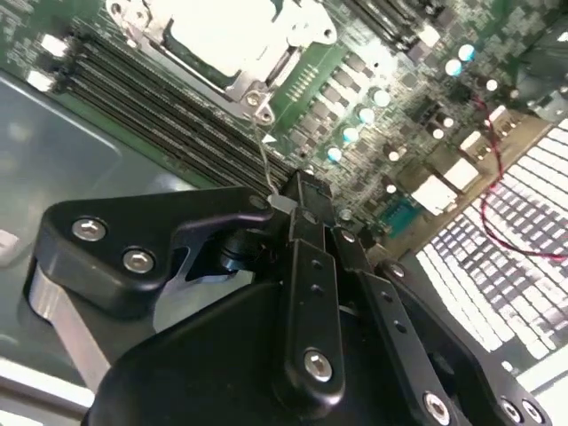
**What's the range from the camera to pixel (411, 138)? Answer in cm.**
roughly 21.9 centimetres

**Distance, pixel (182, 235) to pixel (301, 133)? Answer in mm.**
roughly 138 millimetres

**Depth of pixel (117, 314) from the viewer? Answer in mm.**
roughly 70 millimetres

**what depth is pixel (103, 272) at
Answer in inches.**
roughly 2.6 inches

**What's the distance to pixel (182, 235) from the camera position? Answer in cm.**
roughly 8.9 centimetres

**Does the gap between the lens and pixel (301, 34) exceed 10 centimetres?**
yes

